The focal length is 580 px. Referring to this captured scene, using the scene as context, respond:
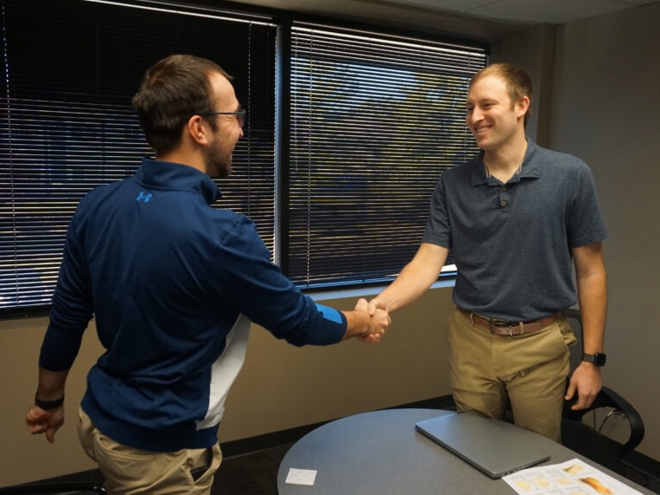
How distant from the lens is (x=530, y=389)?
191 cm

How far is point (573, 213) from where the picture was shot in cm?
188

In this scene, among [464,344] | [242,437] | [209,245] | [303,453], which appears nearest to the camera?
[209,245]

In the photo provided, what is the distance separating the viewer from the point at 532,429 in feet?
6.34

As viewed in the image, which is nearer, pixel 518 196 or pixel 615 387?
pixel 518 196

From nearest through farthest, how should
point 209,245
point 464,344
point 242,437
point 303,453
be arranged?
point 209,245 < point 303,453 < point 464,344 < point 242,437

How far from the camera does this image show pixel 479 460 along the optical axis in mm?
1535

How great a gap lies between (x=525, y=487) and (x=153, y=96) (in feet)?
4.32

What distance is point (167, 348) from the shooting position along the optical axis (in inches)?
52.1

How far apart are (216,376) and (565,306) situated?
117cm

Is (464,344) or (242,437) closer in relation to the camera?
(464,344)

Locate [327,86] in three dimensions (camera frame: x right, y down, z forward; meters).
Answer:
(-0.01, -0.92, 3.33)

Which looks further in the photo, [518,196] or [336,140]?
[336,140]

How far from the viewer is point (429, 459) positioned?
1586 millimetres

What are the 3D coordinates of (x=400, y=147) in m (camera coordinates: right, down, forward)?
(0.44, -0.62, 3.61)

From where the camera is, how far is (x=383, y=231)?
3.65 m

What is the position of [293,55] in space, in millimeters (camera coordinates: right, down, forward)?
(-201, -1061, 3215)

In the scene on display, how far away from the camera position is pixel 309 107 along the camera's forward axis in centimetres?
330

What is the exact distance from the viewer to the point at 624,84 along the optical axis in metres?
3.07

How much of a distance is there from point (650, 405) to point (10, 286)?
3.24 meters

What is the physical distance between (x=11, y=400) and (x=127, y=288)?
1.72 m

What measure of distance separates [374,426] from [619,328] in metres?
1.98

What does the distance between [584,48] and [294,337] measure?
2.74m
